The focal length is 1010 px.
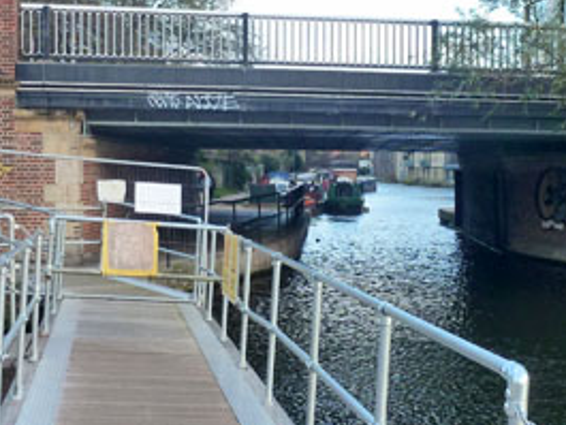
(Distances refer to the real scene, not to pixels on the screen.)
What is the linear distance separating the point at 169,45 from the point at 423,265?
9478 millimetres

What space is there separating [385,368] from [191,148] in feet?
80.2

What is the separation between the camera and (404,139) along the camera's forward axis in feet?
90.7

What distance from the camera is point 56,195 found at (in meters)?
17.3

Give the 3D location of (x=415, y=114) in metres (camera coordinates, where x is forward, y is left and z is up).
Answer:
(18.25, -2.42, 1.79)

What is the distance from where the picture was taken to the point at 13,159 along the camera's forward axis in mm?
17227

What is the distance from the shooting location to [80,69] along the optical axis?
56.2 ft

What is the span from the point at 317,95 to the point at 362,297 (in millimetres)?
13115

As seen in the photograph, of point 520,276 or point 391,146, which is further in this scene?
point 391,146

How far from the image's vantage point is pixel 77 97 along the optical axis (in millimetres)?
17203

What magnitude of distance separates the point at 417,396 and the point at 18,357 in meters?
4.97

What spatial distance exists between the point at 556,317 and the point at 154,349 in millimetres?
8937

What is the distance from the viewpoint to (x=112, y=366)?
833 cm

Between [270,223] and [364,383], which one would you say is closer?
[364,383]

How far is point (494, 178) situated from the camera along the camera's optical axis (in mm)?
30592

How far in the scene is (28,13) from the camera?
17.8 meters

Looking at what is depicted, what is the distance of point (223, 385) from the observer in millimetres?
7711

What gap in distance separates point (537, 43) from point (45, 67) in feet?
28.0

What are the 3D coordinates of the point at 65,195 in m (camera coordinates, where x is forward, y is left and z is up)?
(17.43, 3.71, 0.29)

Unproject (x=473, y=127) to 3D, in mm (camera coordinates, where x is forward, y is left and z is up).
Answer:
(18773, -3586, 1611)

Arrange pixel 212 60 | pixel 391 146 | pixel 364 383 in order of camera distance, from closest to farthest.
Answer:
pixel 364 383 < pixel 212 60 < pixel 391 146

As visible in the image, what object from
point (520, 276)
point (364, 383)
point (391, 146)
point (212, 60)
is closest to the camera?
point (364, 383)
